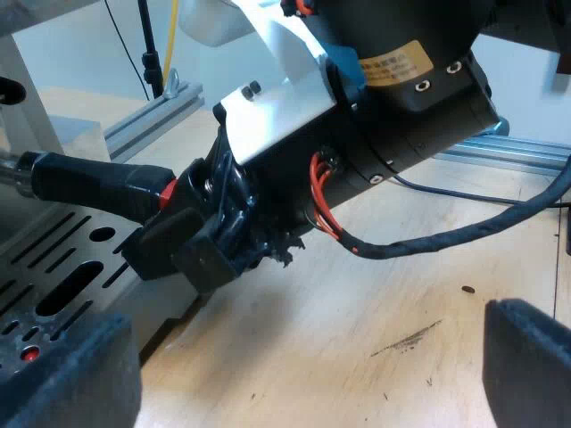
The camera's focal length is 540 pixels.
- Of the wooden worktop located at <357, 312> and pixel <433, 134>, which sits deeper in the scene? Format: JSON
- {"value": "wooden worktop located at <357, 312>"}
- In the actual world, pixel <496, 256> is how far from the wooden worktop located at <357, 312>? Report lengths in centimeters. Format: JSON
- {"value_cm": 14.1}
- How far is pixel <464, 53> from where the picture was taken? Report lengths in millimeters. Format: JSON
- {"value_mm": 192}
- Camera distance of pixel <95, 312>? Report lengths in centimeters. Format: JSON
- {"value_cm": 34.0}
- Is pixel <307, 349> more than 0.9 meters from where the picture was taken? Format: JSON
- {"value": false}
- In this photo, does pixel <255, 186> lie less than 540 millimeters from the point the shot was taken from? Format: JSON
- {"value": true}
